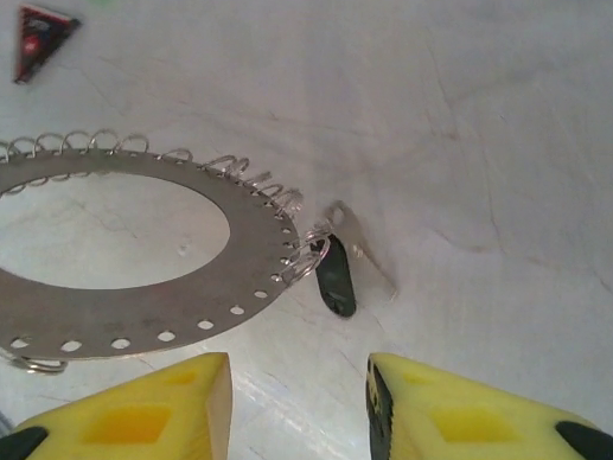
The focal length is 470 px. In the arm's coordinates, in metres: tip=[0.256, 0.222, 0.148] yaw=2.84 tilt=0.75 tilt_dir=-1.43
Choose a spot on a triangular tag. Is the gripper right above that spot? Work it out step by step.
Triangular tag: pixel (42, 34)
Spot straight below the gripper: (406, 332)
Error right in the picture: about -0.253 m
Error up in the picture: about 0.209 m
Picture right, in the arm's axes = (cos(yaw), sin(yaw)) = (cos(2.84), sin(2.84)) = (-0.955, 0.297)
Picture up, in the arm's axes = (-sin(yaw), cos(yaw)) = (-0.297, -0.955)
Move = error right * picture right + error up * picture up = -0.253 * (-0.955, 0.297) + 0.209 * (-0.297, -0.955) = (0.180, -0.275) m
Target = tip + move = (0.256, 0.222) + (0.180, -0.275) = (0.436, -0.053) m
Length of the move = sqrt(0.180^2 + (-0.275)^2) = 0.329 m
Lined up (within 0.02 m)? 0.329 >= 0.02, so no
